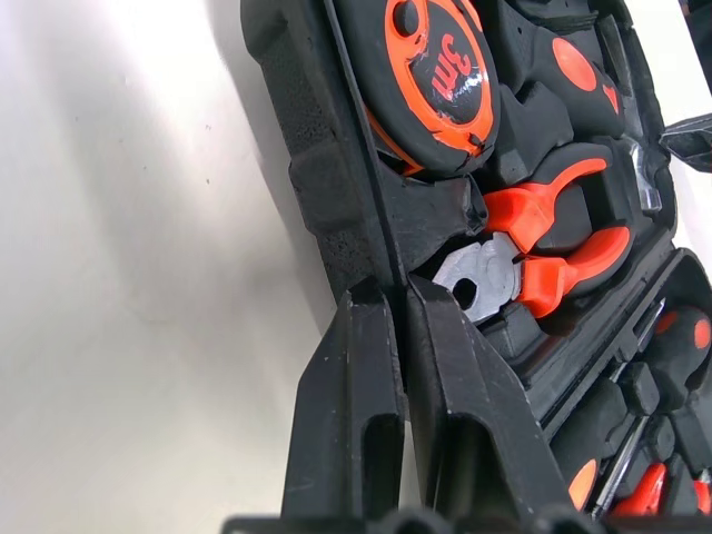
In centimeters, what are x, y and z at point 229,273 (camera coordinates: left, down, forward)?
(3.0, 0.0, 10.4)

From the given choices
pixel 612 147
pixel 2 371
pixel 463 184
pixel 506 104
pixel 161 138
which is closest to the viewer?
pixel 2 371

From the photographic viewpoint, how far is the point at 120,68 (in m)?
0.10

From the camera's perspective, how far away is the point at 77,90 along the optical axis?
0.09 m

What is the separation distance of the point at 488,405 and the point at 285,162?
0.279 feet

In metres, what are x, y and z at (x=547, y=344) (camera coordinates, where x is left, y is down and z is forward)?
(-0.059, 0.023, 0.137)

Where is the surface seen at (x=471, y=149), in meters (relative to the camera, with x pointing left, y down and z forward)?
(-0.031, -0.033, 0.120)

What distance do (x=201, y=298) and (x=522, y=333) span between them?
9.1 cm

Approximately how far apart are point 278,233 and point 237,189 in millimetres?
15

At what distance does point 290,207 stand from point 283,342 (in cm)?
3.6

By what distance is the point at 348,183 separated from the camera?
9.3 cm

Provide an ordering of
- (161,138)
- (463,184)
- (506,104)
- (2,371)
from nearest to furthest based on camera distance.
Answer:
(2,371), (161,138), (463,184), (506,104)

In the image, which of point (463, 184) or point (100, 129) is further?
point (463, 184)

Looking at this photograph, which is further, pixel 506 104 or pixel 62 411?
pixel 506 104

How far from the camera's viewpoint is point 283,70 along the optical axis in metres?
0.10

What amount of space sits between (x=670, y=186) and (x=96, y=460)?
0.920 feet

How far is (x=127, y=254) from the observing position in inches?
3.67

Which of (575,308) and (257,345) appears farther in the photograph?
(575,308)

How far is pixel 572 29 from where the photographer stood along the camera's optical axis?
20.4 cm

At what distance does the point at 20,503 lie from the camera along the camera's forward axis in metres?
0.07

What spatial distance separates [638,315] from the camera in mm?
178

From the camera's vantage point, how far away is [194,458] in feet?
0.30

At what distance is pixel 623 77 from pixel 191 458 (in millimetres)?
262
